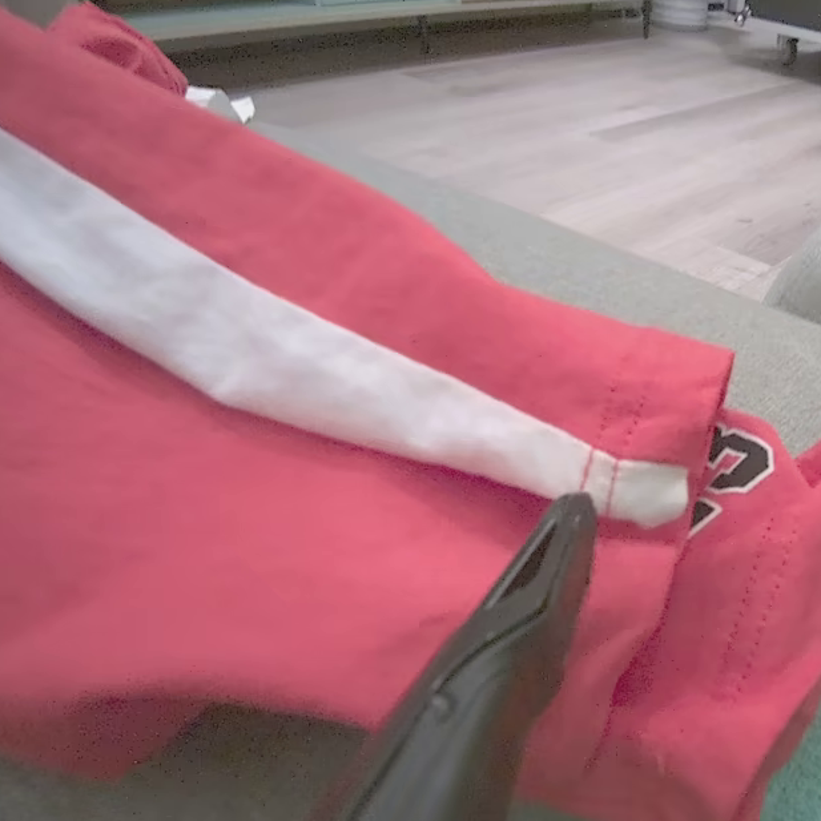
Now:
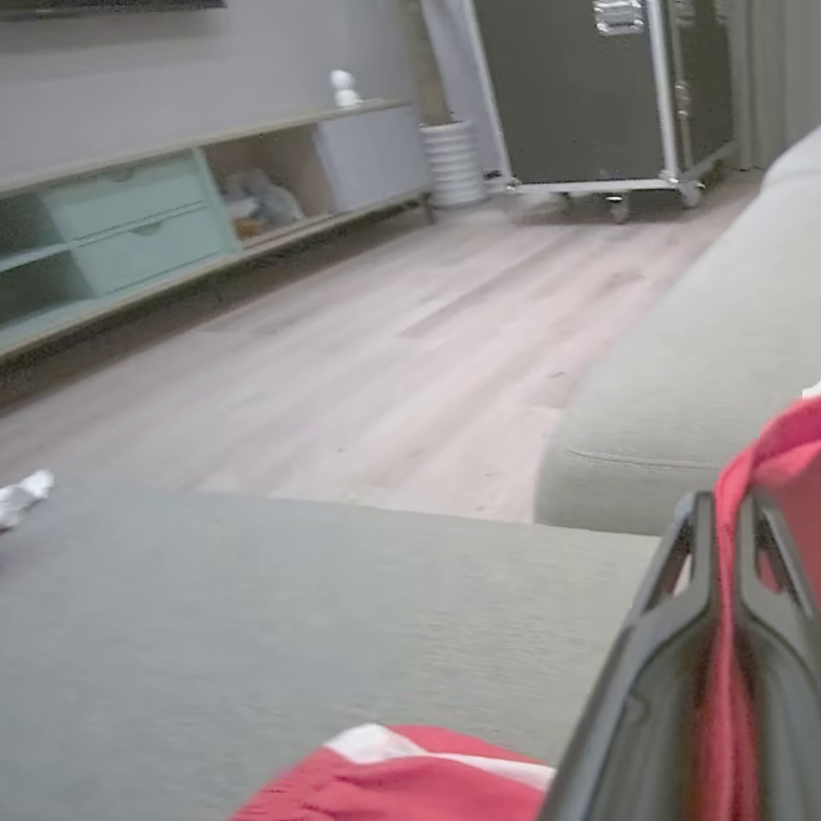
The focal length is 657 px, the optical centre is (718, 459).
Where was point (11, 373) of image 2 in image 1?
[217, 61]
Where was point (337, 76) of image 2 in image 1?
out of view
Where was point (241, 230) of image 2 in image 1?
out of view
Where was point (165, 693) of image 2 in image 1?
hidden
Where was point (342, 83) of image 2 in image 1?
out of view
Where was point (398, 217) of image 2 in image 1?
[612, 22]
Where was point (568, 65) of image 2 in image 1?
out of view
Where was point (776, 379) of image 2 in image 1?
out of view
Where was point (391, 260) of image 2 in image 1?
[598, 60]
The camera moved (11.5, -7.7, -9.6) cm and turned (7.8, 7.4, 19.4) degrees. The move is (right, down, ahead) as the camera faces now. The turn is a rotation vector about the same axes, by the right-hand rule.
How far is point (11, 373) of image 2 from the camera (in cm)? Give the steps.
Same point in image 1: (217, 61)
Lens distortion: too large to triangulate
Depth by eye ≈ 182.0 cm
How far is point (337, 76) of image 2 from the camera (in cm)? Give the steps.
Same point in image 1: out of view, so can't triangulate
Depth by eye ≈ 255.4 cm
